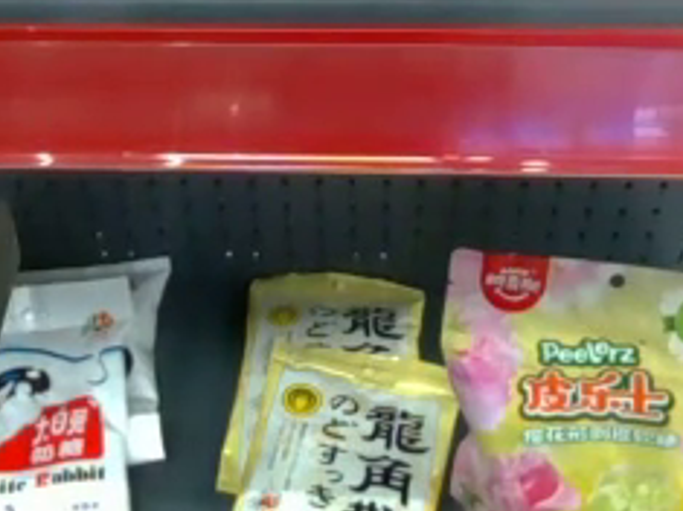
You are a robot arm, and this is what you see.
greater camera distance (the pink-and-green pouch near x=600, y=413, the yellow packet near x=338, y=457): the yellow packet
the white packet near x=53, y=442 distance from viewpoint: 614 millimeters
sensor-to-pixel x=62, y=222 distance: 738 millimeters
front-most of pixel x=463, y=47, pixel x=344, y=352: pixel x=463, y=47
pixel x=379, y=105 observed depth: 260 millimeters
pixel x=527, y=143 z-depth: 265 millimeters
